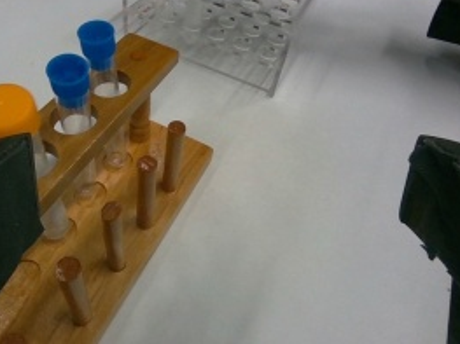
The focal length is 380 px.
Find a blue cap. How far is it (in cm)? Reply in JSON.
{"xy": [97, 30], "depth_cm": 17.0}
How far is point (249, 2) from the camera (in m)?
0.301
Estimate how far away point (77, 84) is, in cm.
14.8
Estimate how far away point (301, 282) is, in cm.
22.4
